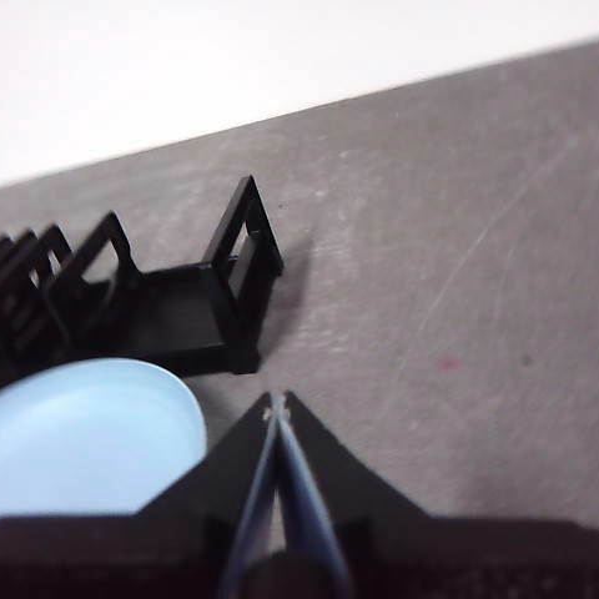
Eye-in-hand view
How much should the hand move in the plane normal to the approach direction to point right at the blue plate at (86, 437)?
Answer: 117 mm left; 131 mm down.
How far ahead of the fingertips, along the approach axis, is the blue plate?
Answer: 184 mm.
